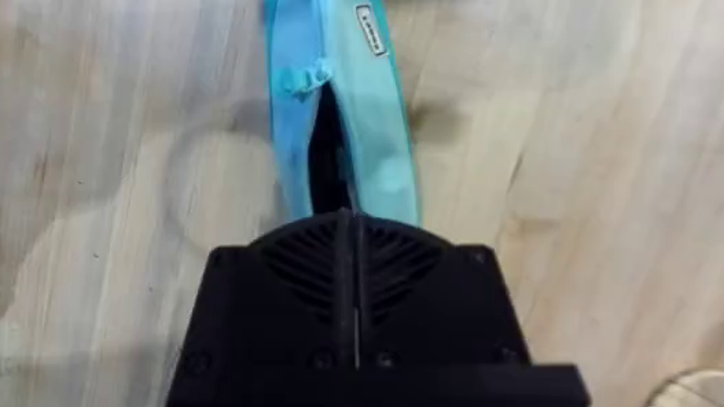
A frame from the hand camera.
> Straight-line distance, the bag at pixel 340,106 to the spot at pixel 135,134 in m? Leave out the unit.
0.172
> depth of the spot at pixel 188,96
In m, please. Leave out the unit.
0.350
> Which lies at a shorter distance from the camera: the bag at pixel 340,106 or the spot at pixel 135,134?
bag at pixel 340,106
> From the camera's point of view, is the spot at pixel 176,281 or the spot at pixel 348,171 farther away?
spot at pixel 176,281
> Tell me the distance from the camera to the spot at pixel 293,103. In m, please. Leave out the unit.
0.278
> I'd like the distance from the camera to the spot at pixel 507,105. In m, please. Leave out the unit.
0.370
